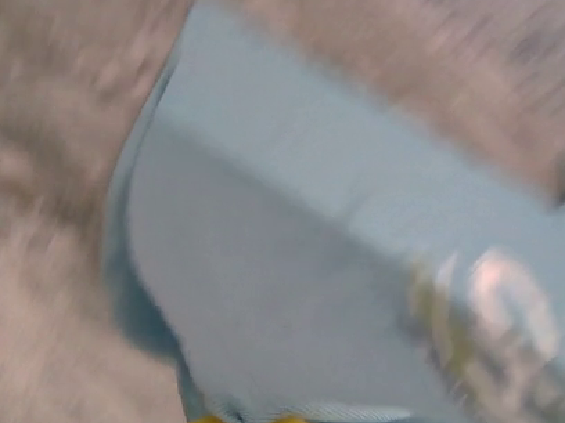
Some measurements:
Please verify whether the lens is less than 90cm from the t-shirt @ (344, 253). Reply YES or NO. YES.
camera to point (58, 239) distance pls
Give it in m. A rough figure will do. 0.32m.
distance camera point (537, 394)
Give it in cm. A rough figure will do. 47cm.
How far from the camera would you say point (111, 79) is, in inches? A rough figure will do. 15in.
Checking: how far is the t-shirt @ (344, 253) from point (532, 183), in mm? 248mm.
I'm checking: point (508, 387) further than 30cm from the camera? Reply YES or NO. YES.
